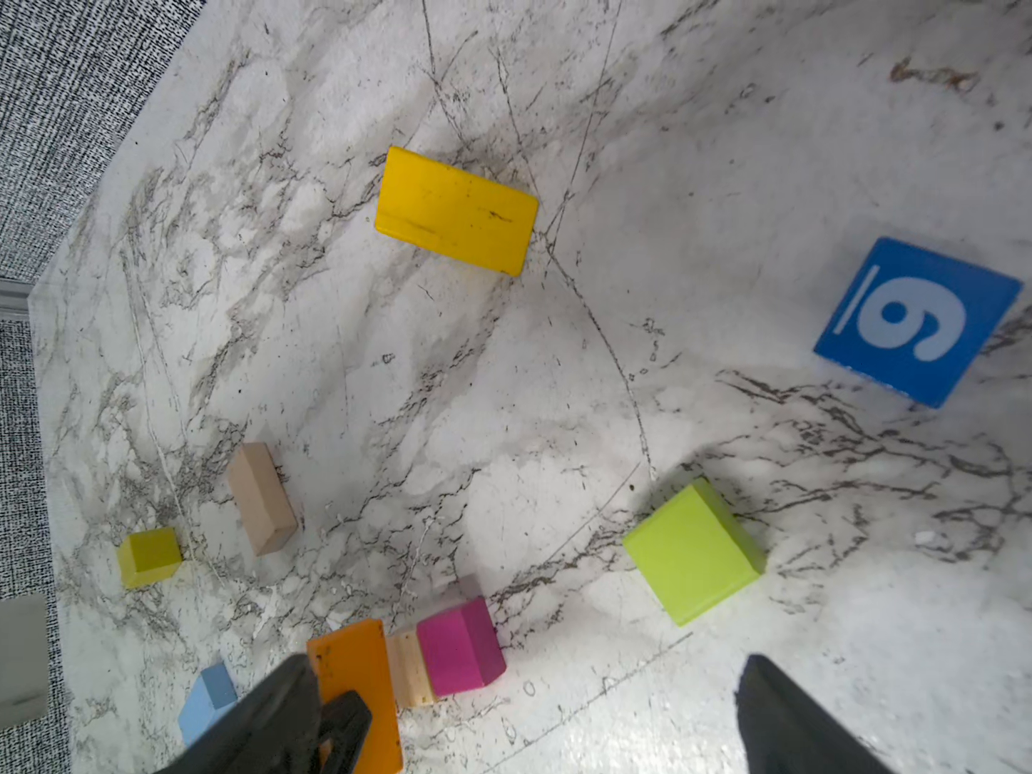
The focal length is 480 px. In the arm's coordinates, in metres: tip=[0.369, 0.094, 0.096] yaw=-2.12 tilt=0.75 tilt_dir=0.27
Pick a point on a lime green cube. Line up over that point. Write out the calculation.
Lime green cube: pixel (690, 551)
Going straight down, the gripper lands at: (645, 586)
Error right in the image ≈ 0.014 m
Error up in the image ≈ 0.013 m
Image right, in the arm's axes = (cos(yaw), sin(yaw)) = (cos(-2.12), sin(-2.12)) = (-0.522, -0.853)
Image up, in the arm's axes = (-sin(yaw), cos(yaw)) = (0.853, -0.522)
Move = error right * image right + error up * image up = 0.014 * (-0.522, -0.853) + 0.013 * (0.853, -0.522) = (0.004, -0.019) m
Target = tip + move = (0.369, 0.094) + (0.004, -0.019) = (0.373, 0.075) m
Distance to move = sqrt(0.004^2 + (-0.019)^2) = 0.019 m
Lined up before moving (within 0.02 m)? 0.019 < 0.02, so yes
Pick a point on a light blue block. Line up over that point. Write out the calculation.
Light blue block: pixel (209, 696)
Going straight down, the gripper lands at: (645, 586)
Error right in the image ≈ -0.308 m
Error up in the image ≈ -0.125 m
Image right, in the arm's axes = (cos(yaw), sin(yaw)) = (cos(-2.12), sin(-2.12)) = (-0.522, -0.853)
Image up, in the arm's axes = (-sin(yaw), cos(yaw)) = (0.853, -0.522)
Move = error right * image right + error up * image up = -0.308 * (-0.522, -0.853) + (-0.125) * (0.853, -0.522) = (0.054, 0.328) m
Target = tip + move = (0.369, 0.094) + (0.054, 0.328) = (0.423, 0.422) m
Distance to move = sqrt(0.054^2 + 0.328^2) = 0.332 m
Lined up before moving (within 0.02 m)? 0.332 >= 0.02, so no
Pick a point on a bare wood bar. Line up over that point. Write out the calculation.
Bare wood bar: pixel (261, 496)
Going straight down, the gripper lands at: (645, 586)
Error right in the image ≈ -0.234 m
Error up in the image ≈ 0.008 m
Image right, in the arm's axes = (cos(yaw), sin(yaw)) = (cos(-2.12), sin(-2.12)) = (-0.522, -0.853)
Image up, in the arm's axes = (-sin(yaw), cos(yaw)) = (0.853, -0.522)
Move = error right * image right + error up * image up = -0.234 * (-0.522, -0.853) + 0.008 * (0.853, -0.522) = (0.129, 0.195) m
Target = tip + move = (0.369, 0.094) + (0.129, 0.195) = (0.498, 0.289) m
Distance to move = sqrt(0.129^2 + 0.195^2) = 0.234 m
Lined up before moving (within 0.02 m)? 0.234 >= 0.02, so no
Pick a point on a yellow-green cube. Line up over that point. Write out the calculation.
Yellow-green cube: pixel (150, 555)
Going straight down, the gripper lands at: (645, 586)
Error right in the image ≈ -0.389 m
Error up in the image ≈ -0.046 m (as if seen from straight overhead; perspective puts the point's pixel above the landing spot)
Image right, in the arm's axes = (cos(yaw), sin(yaw)) = (cos(-2.12), sin(-2.12)) = (-0.522, -0.853)
Image up, in the arm's axes = (-sin(yaw), cos(yaw)) = (0.853, -0.522)
Move = error right * image right + error up * image up = -0.389 * (-0.522, -0.853) + (-0.046) * (0.853, -0.522) = (0.164, 0.356) m
Target = tip + move = (0.369, 0.094) + (0.164, 0.356) = (0.533, 0.450) m
Distance to move = sqrt(0.164^2 + 0.356^2) = 0.392 m
Lined up before moving (within 0.02 m)? 0.392 >= 0.02, so no
